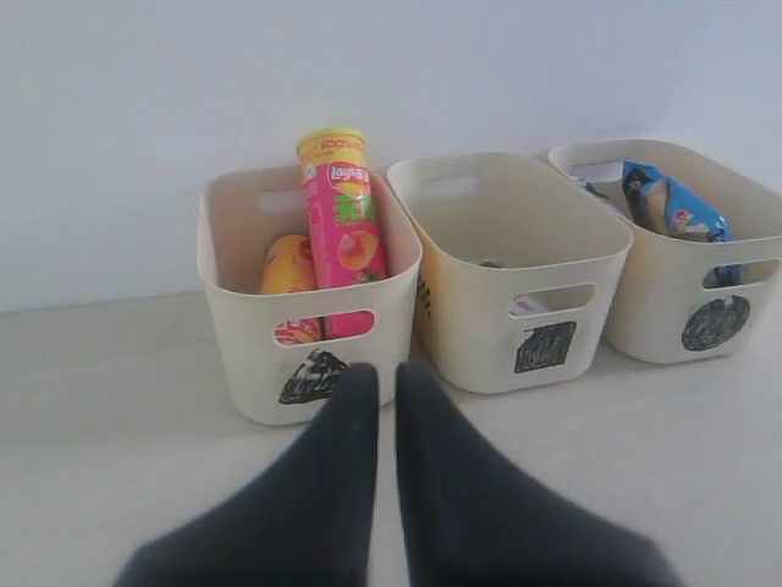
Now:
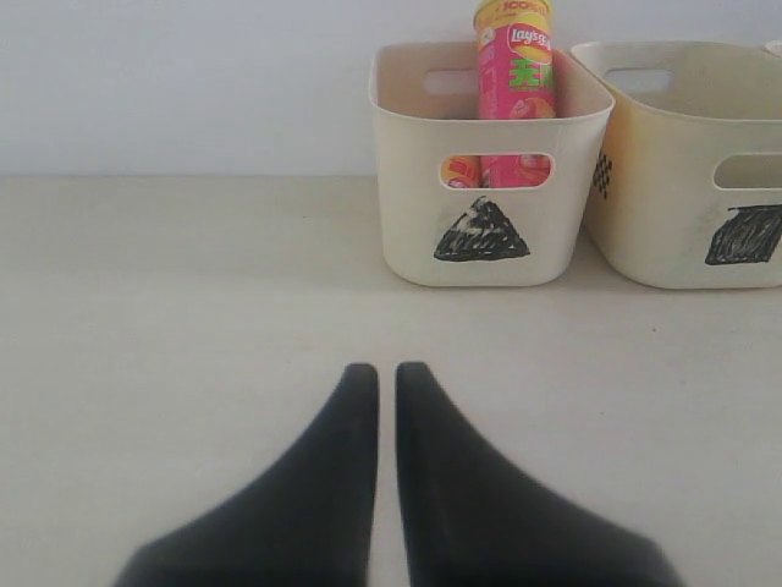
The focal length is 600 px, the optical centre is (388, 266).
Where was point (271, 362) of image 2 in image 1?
[123, 548]
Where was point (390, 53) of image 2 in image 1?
[218, 184]
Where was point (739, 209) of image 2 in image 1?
[534, 330]
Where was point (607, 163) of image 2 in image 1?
[426, 289]
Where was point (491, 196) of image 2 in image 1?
[325, 347]
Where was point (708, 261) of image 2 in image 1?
[516, 370]
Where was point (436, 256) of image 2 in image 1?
[282, 401]
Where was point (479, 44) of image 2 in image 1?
[303, 176]
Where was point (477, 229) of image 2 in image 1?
[316, 374]
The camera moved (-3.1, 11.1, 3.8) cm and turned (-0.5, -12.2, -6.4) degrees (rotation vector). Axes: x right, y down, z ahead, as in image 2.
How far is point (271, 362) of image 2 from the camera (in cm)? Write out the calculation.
Match in image 1: (123, 548)
Lens distortion: small
Without the rotation = (123, 548) rotated by (0.5, 12.2, 6.4) degrees = (238, 500)
Parallax in y = 500 − 362 = 138 px
Pixels from centre = 500 − 266 = 234 px
Depth = (focal length × move down − pixels from centre × move ahead) ÷ parallax = (600 × 11.1 − 234 × 3.8) ÷ 138 = (6660 − 889.2) ÷ 138 = 5770.8 ÷ 138 = 41.8 cm
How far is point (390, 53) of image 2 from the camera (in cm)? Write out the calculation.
Match in image 1: (218, 184)
Lens distortion: small
Without the rotation = (218, 184) rotated by (0.5, 12.2, 6.4) degrees = (360, 171)
Parallax in y = 171 − 53 = 118 px
Pixels from centre = 171 − 266 = -95 px
Depth = (focal length × move down − pixels from centre × move ahead) ÷ parallax = (600 × 11.1 − (-95) × 3.8) ÷ 118 = (6660 − (-361)) ÷ 118 = 7021 ÷ 118 = 59.5 cm
